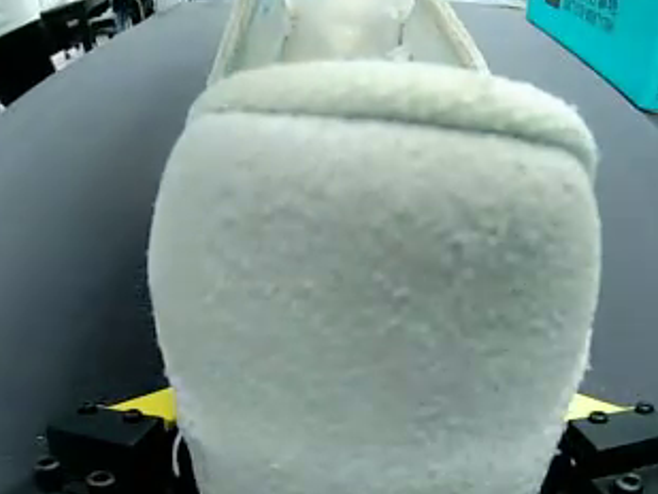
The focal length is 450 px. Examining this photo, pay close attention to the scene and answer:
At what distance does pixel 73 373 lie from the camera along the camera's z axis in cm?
15.1

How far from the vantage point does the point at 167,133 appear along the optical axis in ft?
0.993

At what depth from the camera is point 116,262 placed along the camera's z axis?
0.652ft

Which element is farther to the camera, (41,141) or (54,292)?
(41,141)

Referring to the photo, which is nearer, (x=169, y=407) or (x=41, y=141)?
(x=169, y=407)

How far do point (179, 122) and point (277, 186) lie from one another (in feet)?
0.978

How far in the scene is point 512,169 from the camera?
1.88 inches

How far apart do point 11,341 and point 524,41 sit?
57.6 centimetres

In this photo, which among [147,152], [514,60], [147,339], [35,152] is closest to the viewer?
[147,339]

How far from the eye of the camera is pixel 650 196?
0.220 metres

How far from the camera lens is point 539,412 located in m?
0.058

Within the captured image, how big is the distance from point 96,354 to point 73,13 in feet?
5.913

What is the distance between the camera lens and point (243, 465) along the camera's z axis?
0.065 m

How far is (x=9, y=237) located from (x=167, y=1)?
2054mm

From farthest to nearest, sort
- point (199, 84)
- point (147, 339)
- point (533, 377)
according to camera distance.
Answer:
point (199, 84)
point (147, 339)
point (533, 377)

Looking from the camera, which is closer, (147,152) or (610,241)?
(610,241)

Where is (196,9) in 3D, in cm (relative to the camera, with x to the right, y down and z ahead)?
(-25.5, -43.5, 72.3)

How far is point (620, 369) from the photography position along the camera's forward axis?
0.138 meters

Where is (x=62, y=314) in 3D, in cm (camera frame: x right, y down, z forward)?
(-12.0, 3.1, 17.4)

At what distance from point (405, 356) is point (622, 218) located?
0.216 meters

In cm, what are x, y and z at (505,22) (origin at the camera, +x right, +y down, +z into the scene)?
(25.5, -32.9, 55.9)

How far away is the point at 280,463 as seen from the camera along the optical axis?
6.2cm

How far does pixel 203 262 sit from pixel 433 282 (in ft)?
0.096
